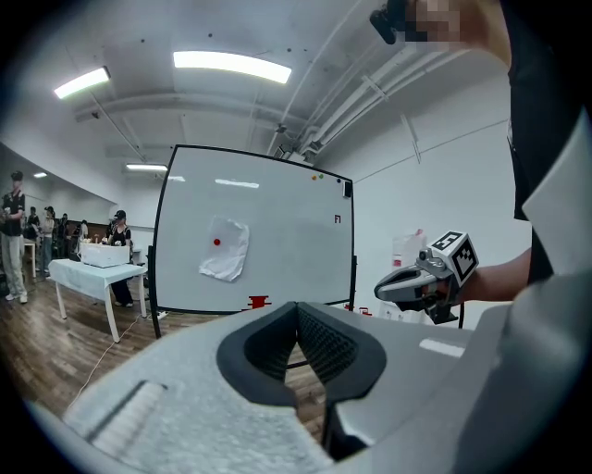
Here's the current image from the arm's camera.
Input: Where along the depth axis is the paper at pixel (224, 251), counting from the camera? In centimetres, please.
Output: 66.2 centimeters.
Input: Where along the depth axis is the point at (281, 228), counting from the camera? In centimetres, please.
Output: 78.2 centimeters.
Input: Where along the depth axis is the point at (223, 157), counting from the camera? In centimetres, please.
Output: 68.4 centimeters.
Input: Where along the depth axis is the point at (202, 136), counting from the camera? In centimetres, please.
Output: 242.6 centimeters.
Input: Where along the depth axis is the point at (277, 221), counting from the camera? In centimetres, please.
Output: 77.5 centimeters.
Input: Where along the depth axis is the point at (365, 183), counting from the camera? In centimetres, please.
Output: 164.5 centimeters.
